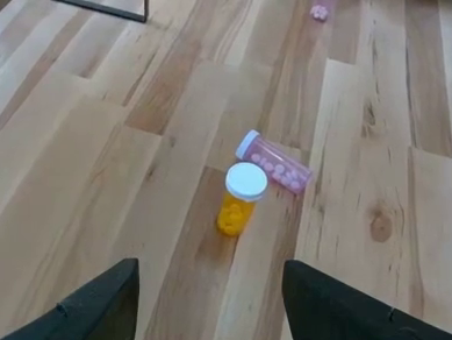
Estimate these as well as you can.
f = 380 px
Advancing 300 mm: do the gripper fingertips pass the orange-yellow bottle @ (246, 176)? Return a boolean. true
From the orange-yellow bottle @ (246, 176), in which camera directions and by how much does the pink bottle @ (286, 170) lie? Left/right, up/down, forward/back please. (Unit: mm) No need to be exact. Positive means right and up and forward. +46, +12, +73
